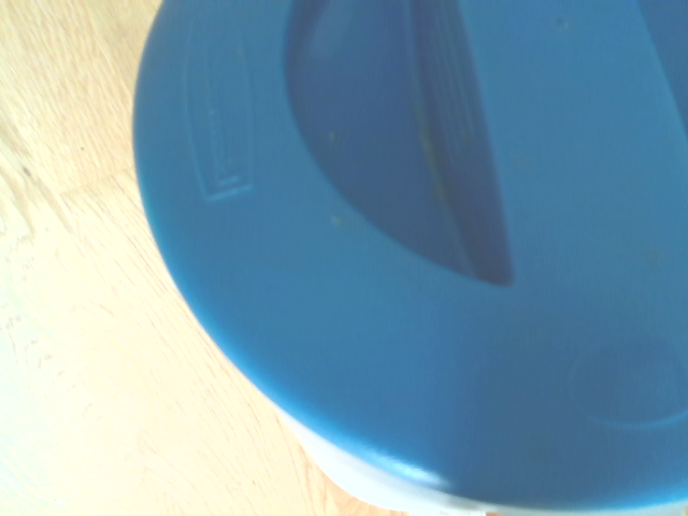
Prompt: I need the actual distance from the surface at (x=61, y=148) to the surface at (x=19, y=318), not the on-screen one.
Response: Approximately 11.0cm.

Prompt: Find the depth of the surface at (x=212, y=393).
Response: Approximately 45.5cm.

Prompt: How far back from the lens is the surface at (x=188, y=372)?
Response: Approximately 43.6cm.

